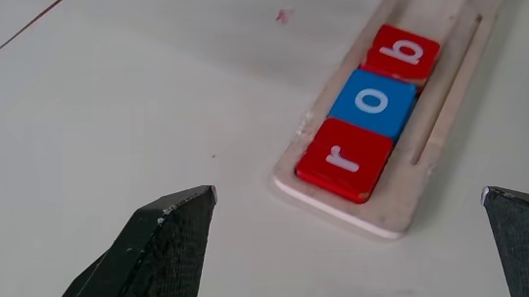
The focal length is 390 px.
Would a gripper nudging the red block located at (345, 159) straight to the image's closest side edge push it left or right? right
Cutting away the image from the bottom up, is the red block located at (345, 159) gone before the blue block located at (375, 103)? yes
